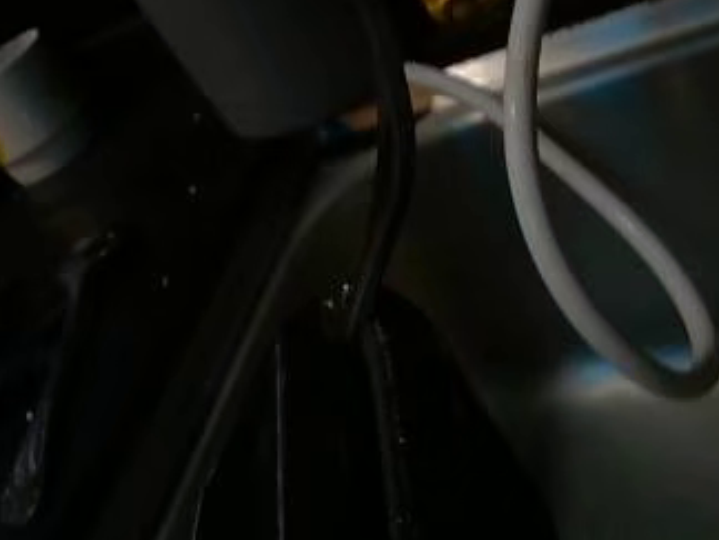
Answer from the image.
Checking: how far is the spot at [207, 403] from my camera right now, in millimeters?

376 millimeters.

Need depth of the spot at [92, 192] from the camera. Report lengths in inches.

21.6 inches.

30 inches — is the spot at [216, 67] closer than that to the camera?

Yes.

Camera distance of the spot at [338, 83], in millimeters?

461 millimeters.

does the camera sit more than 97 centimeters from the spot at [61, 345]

No.

